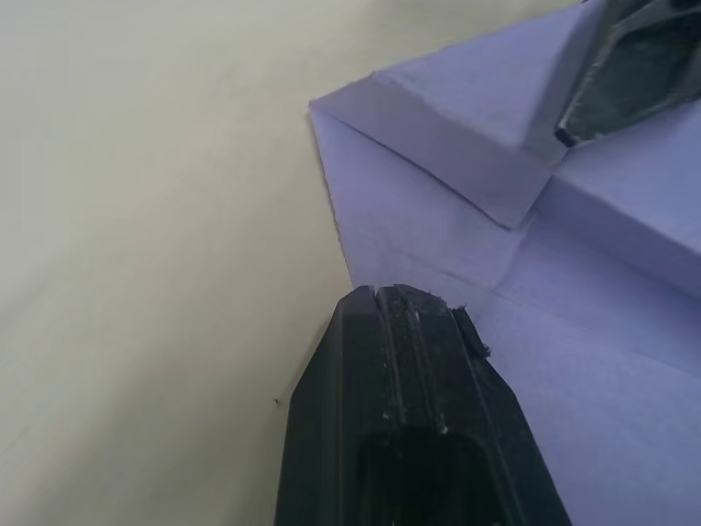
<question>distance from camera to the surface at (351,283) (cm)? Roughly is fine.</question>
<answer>approximately 10 centimeters</answer>
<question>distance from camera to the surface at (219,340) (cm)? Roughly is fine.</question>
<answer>approximately 10 centimeters</answer>
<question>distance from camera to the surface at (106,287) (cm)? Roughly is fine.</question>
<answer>approximately 11 centimeters</answer>
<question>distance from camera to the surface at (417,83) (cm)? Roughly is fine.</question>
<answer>approximately 10 centimeters</answer>
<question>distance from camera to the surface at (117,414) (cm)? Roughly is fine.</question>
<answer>approximately 9 centimeters</answer>
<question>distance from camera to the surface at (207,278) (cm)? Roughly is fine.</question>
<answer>approximately 11 centimeters</answer>
